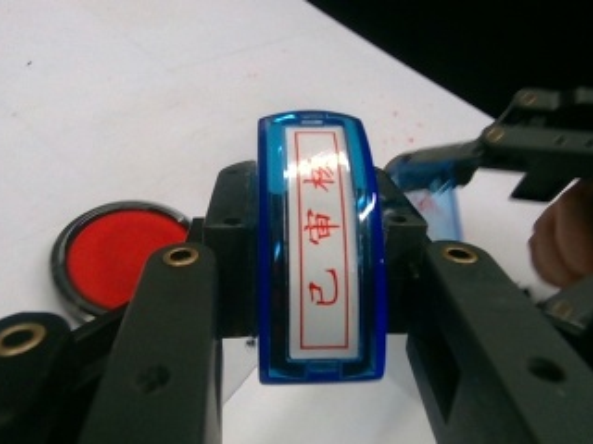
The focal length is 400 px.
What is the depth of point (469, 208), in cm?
32.1
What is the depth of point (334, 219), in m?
0.082
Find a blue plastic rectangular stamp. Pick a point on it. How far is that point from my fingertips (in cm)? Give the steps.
Where the fingertips would meet: at (296, 204), depth: about 10.8 cm
Blue plastic rectangular stamp: at (323, 317), depth: about 7.9 cm
Ahead = object depth - fingertip depth = 7.9 - 10.8 = -2.9 cm
Right of the fingertips: about 0.4 cm
Down from the fingertips: about 2.3 cm
Distance = sqrt(ahead^2 + right^2 + down^2) = sqrt((-2.9)^2 + 0.4^2 + 2.3^2) = 3.7 cm
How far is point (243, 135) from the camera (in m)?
0.286
